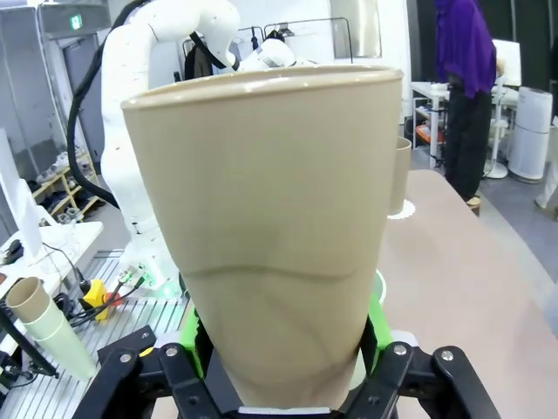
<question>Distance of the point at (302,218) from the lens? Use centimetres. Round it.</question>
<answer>Around 7 centimetres.</answer>
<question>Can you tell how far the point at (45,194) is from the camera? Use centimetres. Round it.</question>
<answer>Around 249 centimetres.</answer>
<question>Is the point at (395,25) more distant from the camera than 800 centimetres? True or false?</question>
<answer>False.</answer>
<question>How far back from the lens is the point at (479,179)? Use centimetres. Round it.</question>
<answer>Around 198 centimetres.</answer>
